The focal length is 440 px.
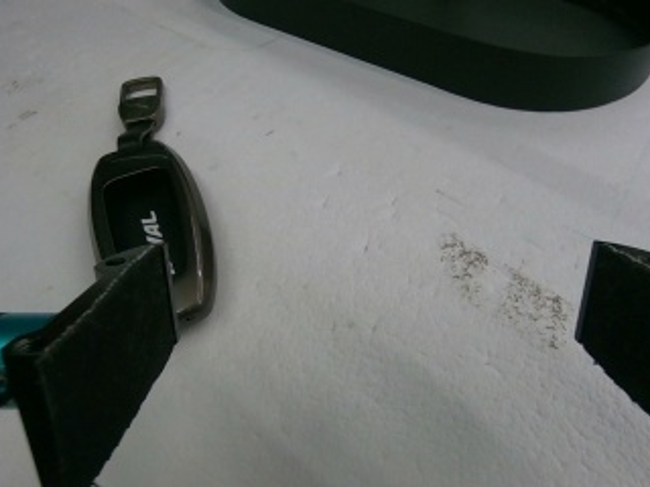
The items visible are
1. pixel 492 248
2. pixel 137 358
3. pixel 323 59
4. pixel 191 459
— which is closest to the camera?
pixel 137 358

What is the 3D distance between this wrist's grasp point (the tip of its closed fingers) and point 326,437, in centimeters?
5.3

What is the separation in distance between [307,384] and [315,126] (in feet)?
0.412

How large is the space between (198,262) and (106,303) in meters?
0.081

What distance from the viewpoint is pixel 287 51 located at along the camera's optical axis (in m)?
0.255

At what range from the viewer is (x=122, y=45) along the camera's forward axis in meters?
0.263

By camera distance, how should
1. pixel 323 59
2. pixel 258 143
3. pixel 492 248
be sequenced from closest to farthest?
pixel 492 248 < pixel 258 143 < pixel 323 59

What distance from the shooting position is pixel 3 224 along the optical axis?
181mm

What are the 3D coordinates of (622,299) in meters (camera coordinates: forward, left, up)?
(0.077, -0.053, -0.010)

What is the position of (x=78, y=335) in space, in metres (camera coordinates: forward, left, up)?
(0.063, 0.035, -0.013)

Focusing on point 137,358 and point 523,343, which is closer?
point 137,358

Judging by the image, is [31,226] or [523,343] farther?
[31,226]

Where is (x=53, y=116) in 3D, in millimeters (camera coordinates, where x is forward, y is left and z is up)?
(223, 137, 64)

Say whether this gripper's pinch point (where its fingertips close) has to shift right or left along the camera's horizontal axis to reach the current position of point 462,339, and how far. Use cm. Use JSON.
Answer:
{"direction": "right", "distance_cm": 3.5}

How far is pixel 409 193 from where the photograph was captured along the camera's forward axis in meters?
0.185

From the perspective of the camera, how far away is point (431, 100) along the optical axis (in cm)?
22.3

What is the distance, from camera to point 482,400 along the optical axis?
5.22 inches

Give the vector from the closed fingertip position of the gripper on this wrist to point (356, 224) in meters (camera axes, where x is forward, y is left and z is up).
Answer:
(0.063, -0.003, 0.014)

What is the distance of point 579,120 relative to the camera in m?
0.211

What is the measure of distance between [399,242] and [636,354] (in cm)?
10.0

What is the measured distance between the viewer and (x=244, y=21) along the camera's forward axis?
0.912ft

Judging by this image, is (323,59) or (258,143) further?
(323,59)

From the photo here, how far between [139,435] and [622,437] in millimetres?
140

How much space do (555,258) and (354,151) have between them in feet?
0.312

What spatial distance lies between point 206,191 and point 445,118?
11.9 centimetres

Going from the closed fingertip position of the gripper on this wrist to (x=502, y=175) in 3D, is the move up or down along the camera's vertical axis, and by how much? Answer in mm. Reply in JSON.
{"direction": "up", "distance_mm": 36}

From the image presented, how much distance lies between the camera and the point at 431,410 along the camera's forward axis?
5.16 inches
